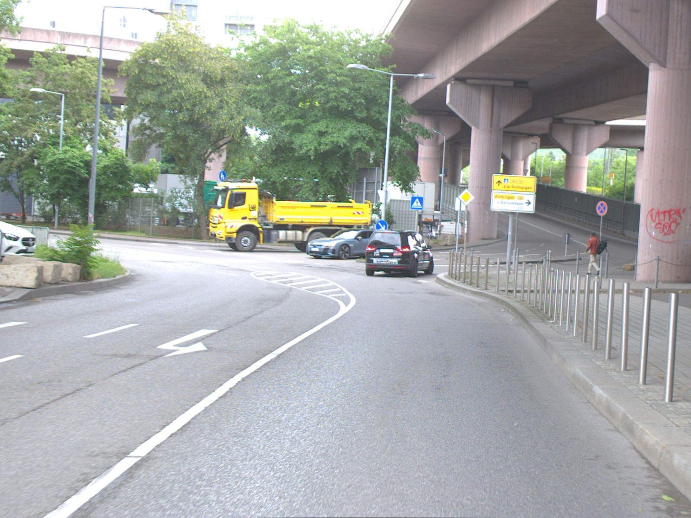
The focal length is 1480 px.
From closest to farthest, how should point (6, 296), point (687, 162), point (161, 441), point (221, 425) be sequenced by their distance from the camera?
point (161, 441) → point (221, 425) → point (6, 296) → point (687, 162)

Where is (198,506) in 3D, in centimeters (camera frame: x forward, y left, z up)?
(807, 80, -134)

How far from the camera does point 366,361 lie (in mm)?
17726

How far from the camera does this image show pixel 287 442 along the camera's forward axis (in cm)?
1067

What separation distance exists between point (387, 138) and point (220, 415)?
68391 mm

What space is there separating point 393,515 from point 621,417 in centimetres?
466

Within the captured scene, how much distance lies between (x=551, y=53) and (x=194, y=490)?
6873 centimetres

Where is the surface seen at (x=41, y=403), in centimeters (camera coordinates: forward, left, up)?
(1269, 260, -123)

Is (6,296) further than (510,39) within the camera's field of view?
No

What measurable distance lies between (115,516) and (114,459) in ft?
6.33

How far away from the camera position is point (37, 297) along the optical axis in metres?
29.1

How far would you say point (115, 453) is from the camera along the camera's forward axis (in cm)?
984

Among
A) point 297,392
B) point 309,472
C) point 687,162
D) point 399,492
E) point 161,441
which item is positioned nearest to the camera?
point 399,492

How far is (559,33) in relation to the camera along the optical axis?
6634cm

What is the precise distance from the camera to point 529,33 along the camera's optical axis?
6705 centimetres

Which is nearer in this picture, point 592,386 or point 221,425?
point 221,425

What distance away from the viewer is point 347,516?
7.87m

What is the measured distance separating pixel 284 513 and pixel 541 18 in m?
56.6

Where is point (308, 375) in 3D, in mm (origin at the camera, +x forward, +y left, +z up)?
(15766, 394, -1232)

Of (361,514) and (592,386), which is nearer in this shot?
(361,514)

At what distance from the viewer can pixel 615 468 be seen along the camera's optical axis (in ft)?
32.1

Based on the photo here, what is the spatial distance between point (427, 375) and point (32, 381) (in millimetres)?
4308

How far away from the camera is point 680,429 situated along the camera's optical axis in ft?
34.8
